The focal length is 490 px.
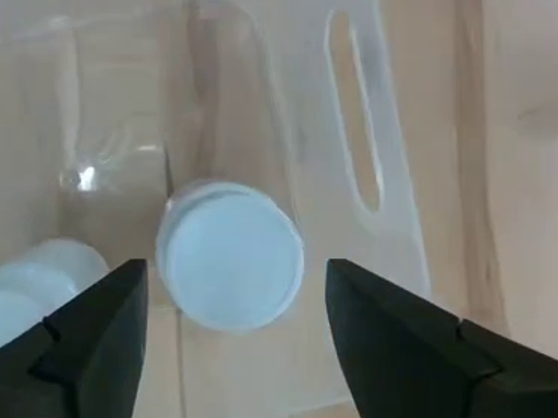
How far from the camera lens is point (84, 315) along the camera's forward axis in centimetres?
7.2

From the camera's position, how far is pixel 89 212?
0.617ft

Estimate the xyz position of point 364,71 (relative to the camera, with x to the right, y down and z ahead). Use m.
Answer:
(0.034, -0.057, 0.208)

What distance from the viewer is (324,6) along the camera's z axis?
202mm

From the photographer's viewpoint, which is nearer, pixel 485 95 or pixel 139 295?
pixel 139 295

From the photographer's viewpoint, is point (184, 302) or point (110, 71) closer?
point (184, 302)

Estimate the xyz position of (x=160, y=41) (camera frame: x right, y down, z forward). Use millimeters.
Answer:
(-48, -67, 190)

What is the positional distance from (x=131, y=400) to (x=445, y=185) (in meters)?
0.168

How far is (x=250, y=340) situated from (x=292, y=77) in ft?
0.360

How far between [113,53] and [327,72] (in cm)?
8.7

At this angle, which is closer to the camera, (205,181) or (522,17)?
(205,181)

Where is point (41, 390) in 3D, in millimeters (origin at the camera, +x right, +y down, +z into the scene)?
(-26, 20, 51)

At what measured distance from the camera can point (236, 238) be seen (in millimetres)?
124

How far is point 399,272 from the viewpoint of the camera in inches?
8.49

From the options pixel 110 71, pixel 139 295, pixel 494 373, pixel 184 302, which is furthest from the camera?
pixel 110 71

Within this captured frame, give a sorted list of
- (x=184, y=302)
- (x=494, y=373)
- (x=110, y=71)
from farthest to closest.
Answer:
(x=110, y=71) > (x=184, y=302) > (x=494, y=373)

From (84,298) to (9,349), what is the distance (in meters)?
0.019

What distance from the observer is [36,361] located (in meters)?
0.058

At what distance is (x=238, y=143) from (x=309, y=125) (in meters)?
0.030

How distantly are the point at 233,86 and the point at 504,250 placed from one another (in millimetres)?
134

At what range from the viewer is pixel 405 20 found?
21.0 cm

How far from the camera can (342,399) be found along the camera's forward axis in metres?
0.214

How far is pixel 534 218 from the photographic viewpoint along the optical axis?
0.741 ft
